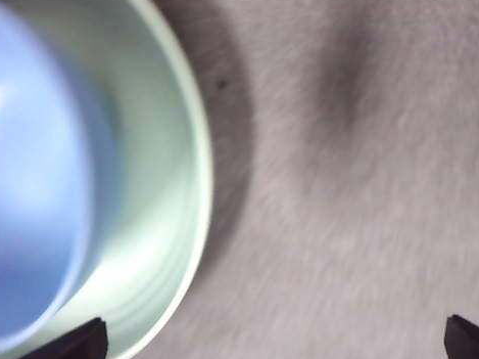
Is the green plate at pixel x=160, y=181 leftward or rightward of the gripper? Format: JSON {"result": "left"}
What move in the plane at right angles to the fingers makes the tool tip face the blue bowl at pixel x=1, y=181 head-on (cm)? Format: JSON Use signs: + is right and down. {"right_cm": -14, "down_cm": -1}
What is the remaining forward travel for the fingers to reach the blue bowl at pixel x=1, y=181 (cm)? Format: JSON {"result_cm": 12}
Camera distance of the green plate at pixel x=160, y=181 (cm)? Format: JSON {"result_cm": 22}
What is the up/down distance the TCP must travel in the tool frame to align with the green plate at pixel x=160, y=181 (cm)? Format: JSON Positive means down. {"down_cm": -1}
